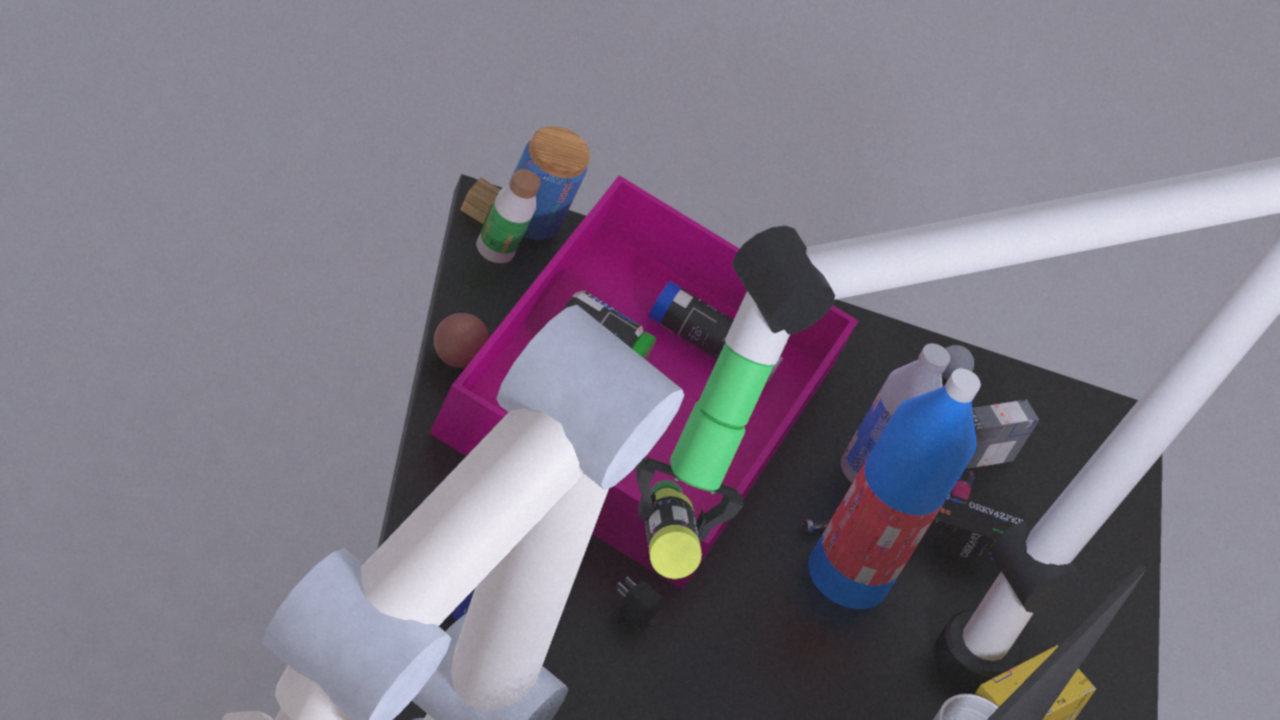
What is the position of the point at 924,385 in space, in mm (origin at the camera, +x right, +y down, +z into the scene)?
(291, 26, 3930)

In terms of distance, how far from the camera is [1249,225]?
19.339 feet

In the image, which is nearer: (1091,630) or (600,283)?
(1091,630)

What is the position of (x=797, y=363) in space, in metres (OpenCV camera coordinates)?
(0.169, 0.004, 4.117)

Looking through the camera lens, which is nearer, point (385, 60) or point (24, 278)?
point (24, 278)

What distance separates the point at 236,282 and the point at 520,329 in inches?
45.75

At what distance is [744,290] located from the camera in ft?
13.514

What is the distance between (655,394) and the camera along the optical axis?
298.9 cm

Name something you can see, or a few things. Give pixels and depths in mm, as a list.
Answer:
- bolt [812,526]: 3949 mm
- bottle [673,532]: 3329 mm

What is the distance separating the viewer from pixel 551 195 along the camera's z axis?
4.054 m

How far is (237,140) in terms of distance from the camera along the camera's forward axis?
207.57 inches

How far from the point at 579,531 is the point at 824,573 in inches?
31.10

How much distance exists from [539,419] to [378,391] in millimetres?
2071

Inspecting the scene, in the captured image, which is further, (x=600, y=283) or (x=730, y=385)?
(x=600, y=283)

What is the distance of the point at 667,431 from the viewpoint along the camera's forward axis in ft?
13.073

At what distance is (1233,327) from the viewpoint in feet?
11.706

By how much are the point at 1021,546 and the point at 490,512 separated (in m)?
0.935

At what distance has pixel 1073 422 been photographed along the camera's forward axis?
4207mm
